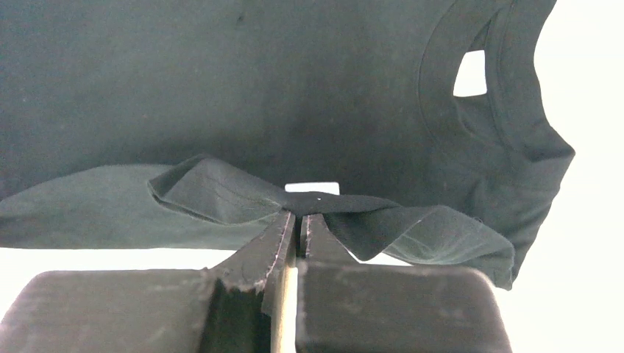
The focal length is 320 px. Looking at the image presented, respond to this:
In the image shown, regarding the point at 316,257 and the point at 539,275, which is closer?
the point at 316,257

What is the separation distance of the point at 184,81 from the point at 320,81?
0.304ft

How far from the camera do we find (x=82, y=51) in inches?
8.34

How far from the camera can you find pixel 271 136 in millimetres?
223

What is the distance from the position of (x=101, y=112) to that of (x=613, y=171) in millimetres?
367

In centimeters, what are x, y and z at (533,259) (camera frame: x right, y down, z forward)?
(18.0, 6.8, 24.9)

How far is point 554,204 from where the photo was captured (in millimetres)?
237

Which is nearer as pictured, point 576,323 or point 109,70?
point 109,70

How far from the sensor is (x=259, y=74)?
21.3 cm

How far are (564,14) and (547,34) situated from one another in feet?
0.048

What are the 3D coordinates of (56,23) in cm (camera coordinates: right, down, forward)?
(-16.9, -10.1, 20.9)

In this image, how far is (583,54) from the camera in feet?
0.695

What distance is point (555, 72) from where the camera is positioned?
8.57 inches

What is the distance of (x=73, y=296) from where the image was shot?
0.033m

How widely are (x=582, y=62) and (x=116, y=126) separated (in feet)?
1.072

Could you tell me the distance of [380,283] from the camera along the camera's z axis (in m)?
0.034

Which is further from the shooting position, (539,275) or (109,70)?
(539,275)
